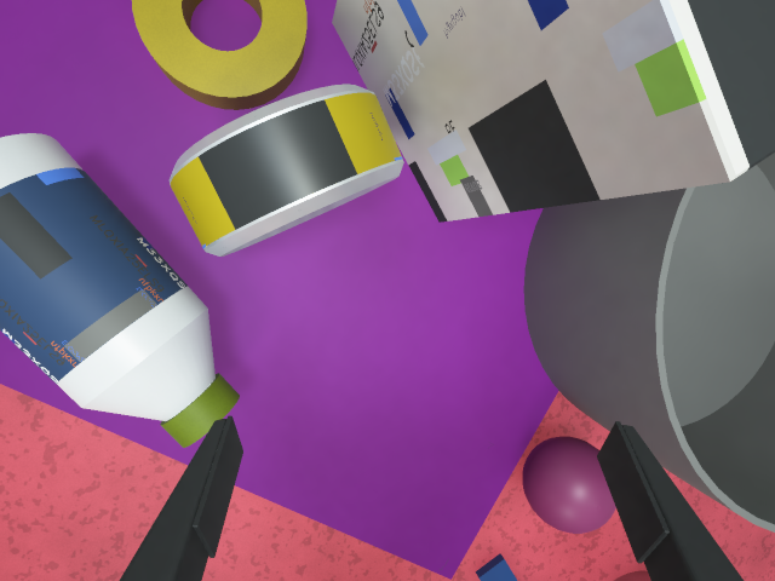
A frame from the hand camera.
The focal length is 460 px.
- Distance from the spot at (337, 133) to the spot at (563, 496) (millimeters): 199 mm
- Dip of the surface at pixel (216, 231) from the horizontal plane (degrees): 51°
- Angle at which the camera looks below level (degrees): 76°
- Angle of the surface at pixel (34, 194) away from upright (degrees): 54°
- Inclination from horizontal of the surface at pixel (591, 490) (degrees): 21°
